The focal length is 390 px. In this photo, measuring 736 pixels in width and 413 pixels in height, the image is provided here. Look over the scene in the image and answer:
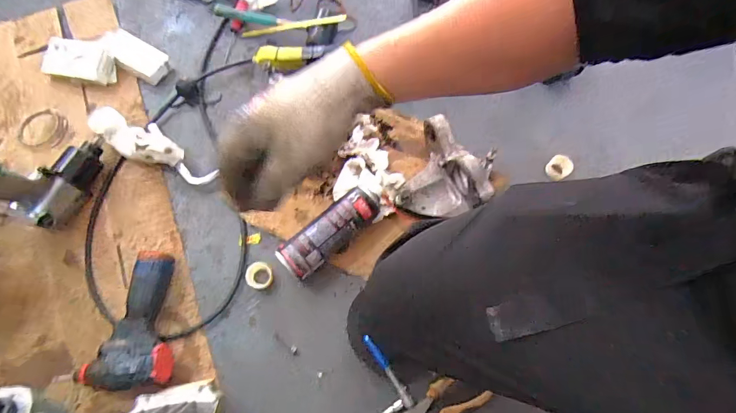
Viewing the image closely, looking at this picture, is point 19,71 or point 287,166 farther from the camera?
point 19,71

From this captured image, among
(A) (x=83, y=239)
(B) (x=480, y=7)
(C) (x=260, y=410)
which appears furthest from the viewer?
(A) (x=83, y=239)

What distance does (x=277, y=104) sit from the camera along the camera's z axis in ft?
1.061

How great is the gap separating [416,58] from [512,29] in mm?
79

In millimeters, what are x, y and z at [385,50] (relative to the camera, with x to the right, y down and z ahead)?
(14, -127, 318)

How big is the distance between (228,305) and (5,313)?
342 mm

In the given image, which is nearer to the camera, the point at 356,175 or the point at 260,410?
the point at 260,410

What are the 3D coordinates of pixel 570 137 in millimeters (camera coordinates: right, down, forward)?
(393, -134, 765)

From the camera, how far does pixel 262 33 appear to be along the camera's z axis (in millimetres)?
831

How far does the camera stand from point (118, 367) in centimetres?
55.6

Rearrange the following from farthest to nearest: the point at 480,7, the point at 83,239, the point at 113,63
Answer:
1. the point at 113,63
2. the point at 83,239
3. the point at 480,7

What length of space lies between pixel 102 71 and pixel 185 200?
1.078 feet

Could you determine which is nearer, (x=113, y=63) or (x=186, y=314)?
(x=186, y=314)

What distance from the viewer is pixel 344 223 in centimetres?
63.3

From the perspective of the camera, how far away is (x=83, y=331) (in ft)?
2.051

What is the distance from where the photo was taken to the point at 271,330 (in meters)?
0.627

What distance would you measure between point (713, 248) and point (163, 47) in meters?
0.953

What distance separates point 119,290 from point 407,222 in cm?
49.3

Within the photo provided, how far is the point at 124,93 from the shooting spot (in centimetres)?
78.1

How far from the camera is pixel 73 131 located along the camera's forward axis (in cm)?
75.2

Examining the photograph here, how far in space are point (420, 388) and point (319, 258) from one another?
9.87 inches

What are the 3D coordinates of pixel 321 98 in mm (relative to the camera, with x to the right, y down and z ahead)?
(-37, -86, 314)

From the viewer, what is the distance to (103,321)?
63.3cm
